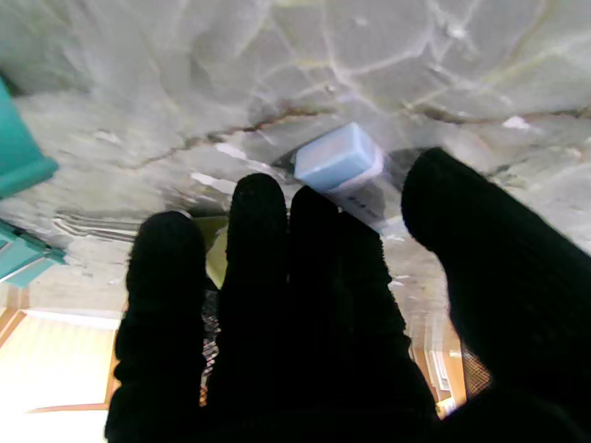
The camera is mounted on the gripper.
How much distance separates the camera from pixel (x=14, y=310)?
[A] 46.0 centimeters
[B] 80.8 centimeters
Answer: [A]
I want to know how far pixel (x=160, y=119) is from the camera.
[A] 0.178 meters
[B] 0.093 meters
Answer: [B]
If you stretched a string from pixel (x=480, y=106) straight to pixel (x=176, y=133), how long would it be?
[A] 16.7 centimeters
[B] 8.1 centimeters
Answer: [B]
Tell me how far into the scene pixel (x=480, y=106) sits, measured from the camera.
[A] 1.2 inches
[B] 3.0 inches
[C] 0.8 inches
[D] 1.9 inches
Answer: [B]
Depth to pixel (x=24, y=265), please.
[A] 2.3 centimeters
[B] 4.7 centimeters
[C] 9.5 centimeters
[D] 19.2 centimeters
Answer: [D]
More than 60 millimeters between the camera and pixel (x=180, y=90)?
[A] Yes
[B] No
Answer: [A]
